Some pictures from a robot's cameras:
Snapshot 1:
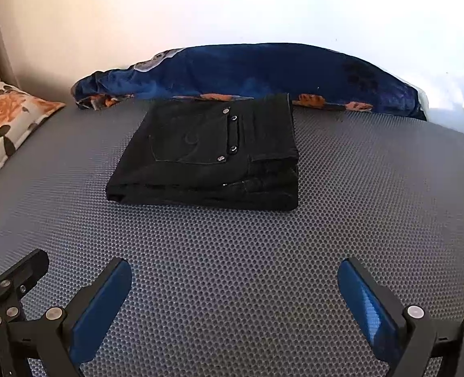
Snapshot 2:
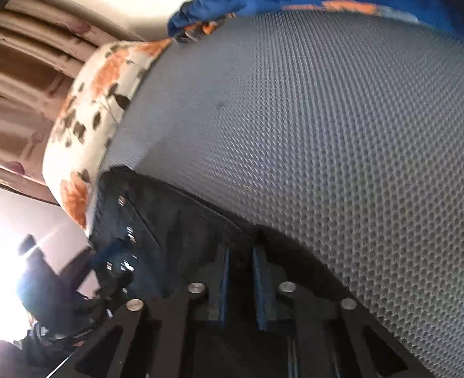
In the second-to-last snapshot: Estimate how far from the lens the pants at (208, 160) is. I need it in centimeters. 32.0
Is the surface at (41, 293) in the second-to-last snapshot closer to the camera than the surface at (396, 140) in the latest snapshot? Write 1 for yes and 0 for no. 0
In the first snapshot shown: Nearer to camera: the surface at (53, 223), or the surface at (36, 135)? surface at (53, 223)
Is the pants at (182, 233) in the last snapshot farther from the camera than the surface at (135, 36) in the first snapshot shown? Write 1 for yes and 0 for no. 0
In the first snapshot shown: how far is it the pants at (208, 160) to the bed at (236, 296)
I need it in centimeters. 17.5
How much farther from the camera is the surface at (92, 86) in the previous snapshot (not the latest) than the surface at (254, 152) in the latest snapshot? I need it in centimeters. 34.7
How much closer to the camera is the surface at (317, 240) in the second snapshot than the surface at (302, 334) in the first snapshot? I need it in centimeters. 7.3
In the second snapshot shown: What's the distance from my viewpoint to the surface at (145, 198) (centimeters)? 20.5
